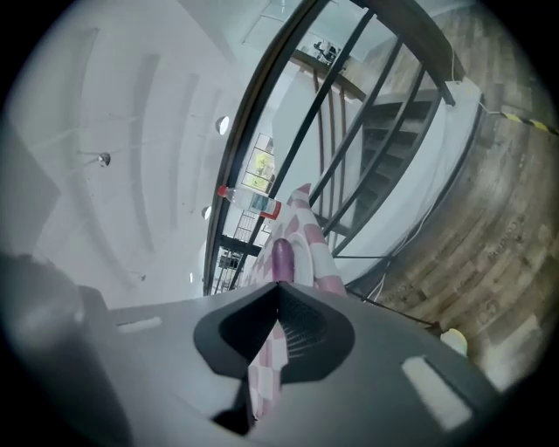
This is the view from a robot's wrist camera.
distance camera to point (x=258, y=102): 37.4 cm
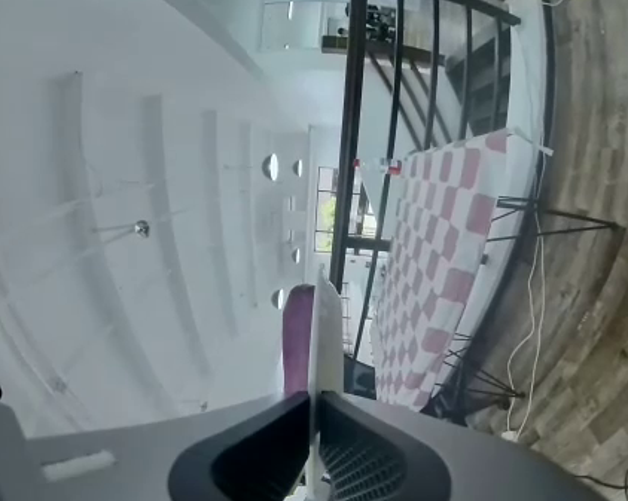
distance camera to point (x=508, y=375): 91.7 cm
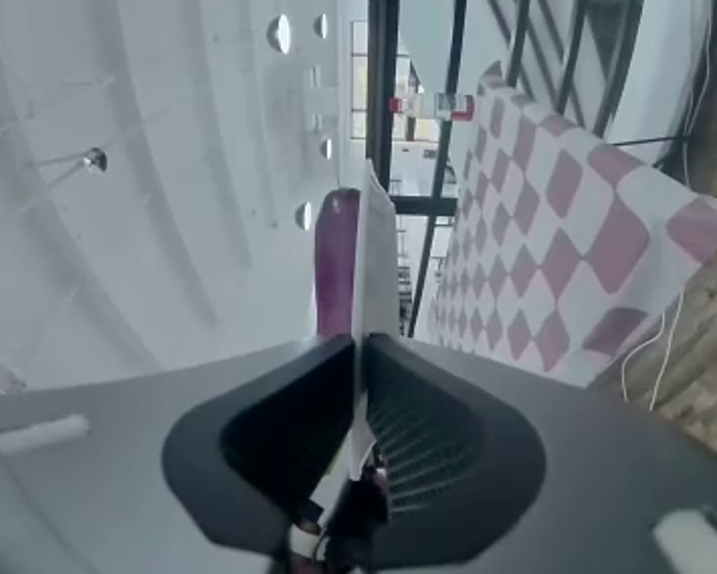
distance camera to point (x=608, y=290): 30.2 cm
